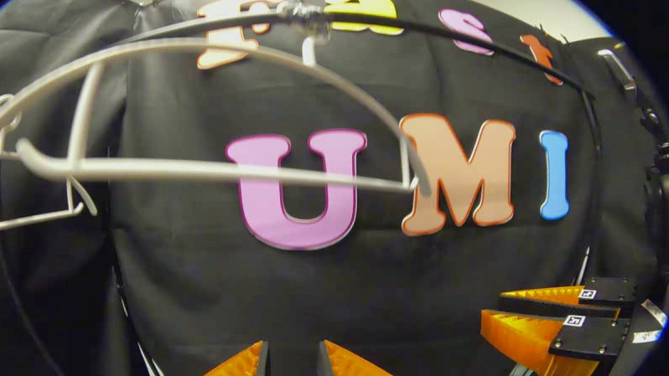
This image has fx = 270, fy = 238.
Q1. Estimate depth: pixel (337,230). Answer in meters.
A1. Around 0.550 meters

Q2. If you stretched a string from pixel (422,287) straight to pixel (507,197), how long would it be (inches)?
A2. Around 13.0 inches

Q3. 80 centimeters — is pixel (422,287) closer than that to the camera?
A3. Yes

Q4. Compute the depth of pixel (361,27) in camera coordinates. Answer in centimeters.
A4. Around 60.3 centimeters

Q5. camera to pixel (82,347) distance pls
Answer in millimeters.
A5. Around 301 millimeters

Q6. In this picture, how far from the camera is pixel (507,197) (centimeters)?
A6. Around 57.0 centimeters

